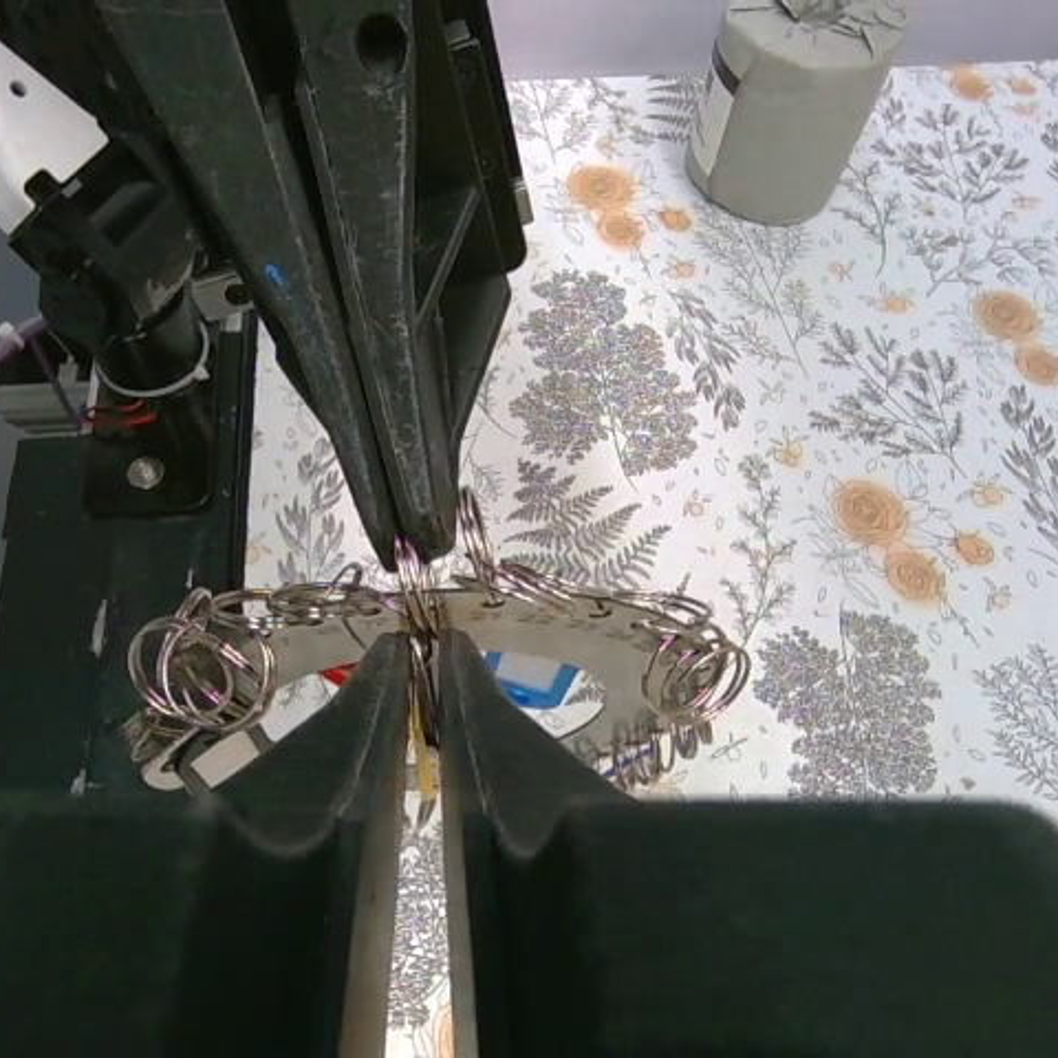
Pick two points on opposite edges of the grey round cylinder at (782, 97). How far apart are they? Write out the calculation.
True size ≈ 9.6 cm
Edges: (708, 76), (865, 122)
Size in pixels = sqrt((865 - 708)^2 + (122 - 76)^2) = 164 px
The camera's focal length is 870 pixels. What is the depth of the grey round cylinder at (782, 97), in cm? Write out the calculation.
Distance = focal length * true size / size in pixels = 870 * 9.6 / 164 = 50.9 cm
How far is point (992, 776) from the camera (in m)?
0.399
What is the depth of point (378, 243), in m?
0.136
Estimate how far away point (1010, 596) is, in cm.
44.1
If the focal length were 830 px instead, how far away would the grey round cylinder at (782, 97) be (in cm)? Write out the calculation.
Distance = focal length * true size / size in pixels = 830 * 9.6 / 164 = 48.6 cm
